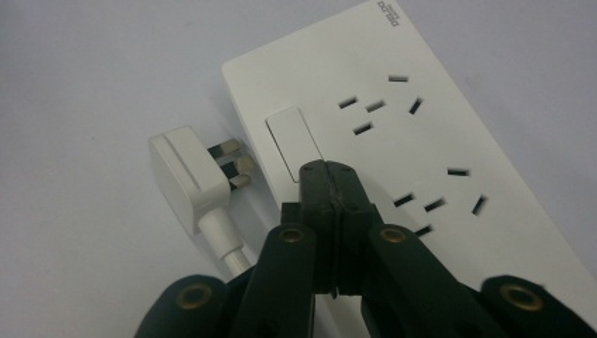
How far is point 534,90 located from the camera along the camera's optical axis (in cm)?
14.4

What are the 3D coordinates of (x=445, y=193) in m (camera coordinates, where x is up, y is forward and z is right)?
(-0.009, 0.108, 0.052)

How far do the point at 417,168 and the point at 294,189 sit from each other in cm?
4.5

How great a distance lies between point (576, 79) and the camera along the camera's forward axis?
14.4cm

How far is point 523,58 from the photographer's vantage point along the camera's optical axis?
0.15 meters

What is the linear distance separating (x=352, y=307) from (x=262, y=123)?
0.244 feet

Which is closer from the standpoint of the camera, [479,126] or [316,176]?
[316,176]

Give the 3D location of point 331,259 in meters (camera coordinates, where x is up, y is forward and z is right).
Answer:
(-0.022, 0.075, 0.008)

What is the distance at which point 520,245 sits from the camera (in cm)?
10.1

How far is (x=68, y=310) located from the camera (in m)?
0.13

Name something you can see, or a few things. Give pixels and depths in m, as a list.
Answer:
- power strip (424,141): 0.114 m

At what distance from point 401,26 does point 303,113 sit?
0.190 feet

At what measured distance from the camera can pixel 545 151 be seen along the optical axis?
136 mm

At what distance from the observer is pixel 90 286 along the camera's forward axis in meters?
0.13

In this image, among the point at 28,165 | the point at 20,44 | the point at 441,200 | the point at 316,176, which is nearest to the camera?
the point at 316,176

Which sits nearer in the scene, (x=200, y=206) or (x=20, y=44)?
(x=200, y=206)

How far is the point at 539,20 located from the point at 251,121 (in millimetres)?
155

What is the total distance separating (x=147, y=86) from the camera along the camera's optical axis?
0.526 ft
